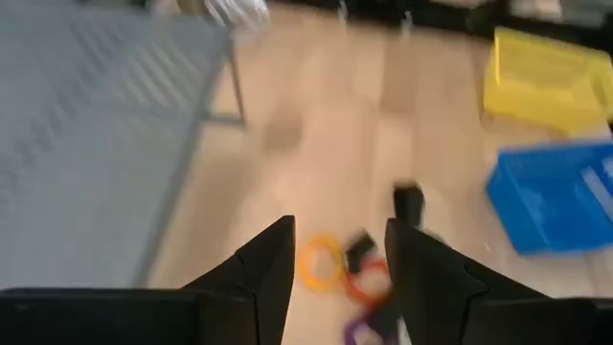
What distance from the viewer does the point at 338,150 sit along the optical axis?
408 millimetres

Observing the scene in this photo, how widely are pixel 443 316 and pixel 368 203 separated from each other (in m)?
0.305

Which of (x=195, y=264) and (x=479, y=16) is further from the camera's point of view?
(x=479, y=16)

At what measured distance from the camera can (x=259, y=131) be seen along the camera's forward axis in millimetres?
414

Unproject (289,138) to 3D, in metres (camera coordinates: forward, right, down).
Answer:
(0.413, -0.025, -0.054)

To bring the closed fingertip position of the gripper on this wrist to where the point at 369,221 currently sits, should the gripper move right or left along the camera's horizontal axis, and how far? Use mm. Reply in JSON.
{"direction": "right", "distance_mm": 60}

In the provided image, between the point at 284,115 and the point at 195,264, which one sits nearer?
the point at 195,264

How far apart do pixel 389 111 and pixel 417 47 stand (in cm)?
17.6

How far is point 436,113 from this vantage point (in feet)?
1.513

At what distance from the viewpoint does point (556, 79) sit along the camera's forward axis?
1.608 feet

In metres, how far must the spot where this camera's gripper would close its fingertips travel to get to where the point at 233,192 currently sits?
0.272

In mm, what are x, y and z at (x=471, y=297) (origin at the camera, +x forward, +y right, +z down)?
(59, 31, 22)

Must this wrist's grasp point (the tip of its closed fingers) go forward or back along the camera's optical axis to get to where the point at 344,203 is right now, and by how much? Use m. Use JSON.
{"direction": "forward", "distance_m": 0.258}

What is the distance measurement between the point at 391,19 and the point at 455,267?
22.97 inches

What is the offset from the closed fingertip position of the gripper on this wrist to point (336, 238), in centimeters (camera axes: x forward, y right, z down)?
(23.4, 2.1, 4.6)

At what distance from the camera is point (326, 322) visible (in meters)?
0.297

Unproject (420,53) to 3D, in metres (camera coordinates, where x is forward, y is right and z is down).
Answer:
(0.536, 0.193, -0.219)

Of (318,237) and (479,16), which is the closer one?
(318,237)

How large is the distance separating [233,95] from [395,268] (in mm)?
405

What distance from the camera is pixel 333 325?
0.296 meters

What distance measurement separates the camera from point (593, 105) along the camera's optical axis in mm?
415

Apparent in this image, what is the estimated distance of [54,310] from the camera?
0.120ft

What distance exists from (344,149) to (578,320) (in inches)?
14.83

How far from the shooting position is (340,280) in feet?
1.045

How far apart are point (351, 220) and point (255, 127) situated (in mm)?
179
